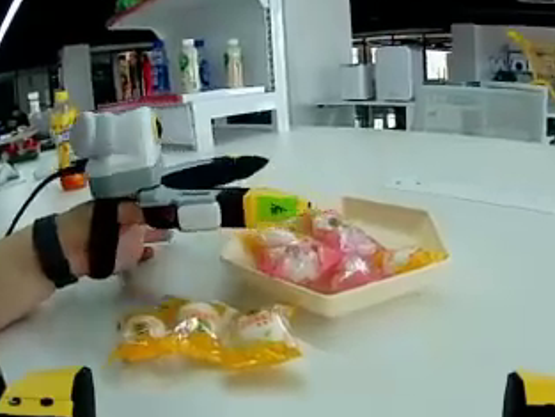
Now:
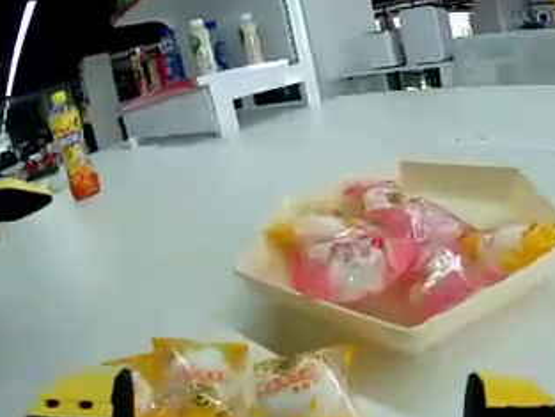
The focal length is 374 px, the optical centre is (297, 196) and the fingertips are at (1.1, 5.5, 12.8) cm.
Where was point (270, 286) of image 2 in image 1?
[244, 269]
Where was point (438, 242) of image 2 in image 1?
[355, 253]
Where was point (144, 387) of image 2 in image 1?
[159, 324]
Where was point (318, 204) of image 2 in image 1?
[278, 221]
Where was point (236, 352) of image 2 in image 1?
[219, 307]
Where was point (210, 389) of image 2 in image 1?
[206, 323]
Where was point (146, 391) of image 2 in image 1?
[160, 326]
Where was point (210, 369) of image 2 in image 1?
[205, 313]
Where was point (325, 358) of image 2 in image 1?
[276, 311]
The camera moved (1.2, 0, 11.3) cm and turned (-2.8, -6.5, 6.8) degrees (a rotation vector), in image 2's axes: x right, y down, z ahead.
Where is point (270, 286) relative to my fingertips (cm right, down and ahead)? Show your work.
Match in image 1: (244, 269)
Lens distortion: small
Without the rotation = (244, 269) rotated by (2.8, 6.5, -6.8) degrees = (295, 253)
Disparity in y = 253 − 286 = -33 px
Pixels from centre = 253 − 196 = 57 px
Depth = (focal length × move down − pixels from centre × move ahead) / disparity = (374 × 0 − 57 × 11.3) / (-33) = (0 − 644.1) / (-33) = -644.1 / (-33) = 19.5 cm
Right of the camera = (x − centre x) × depth / focal length = (270 − 297) × 19.5 / 374 = -1.4 cm
Down from the camera = (y − centre y) × depth / focal length = (286 − 196) × 19.5 / 374 = 4.7 cm
Offset = (right, down, depth) − fingertips = (-1.4, 4.7, 19.5) − (1.1, 5.5, 12.8) = (-2.5, -0.8, 6.7) cm
Would closing now pinch that exact spot? no
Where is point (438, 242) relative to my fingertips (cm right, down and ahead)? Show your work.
Match in image 1: (355, 253)
Lens distortion: too large to triangulate
Depth ≈ 19.2 cm
Right of the camera ≈ 7.7 cm
Down from the camera ≈ 2.5 cm
Offset = (right, down, depth) − fingertips = (7.7, 2.5, 19.2) − (1.1, 5.5, 12.8) = (6.6, -3.0, 6.4) cm
Would closing now pinch that exact spot? no
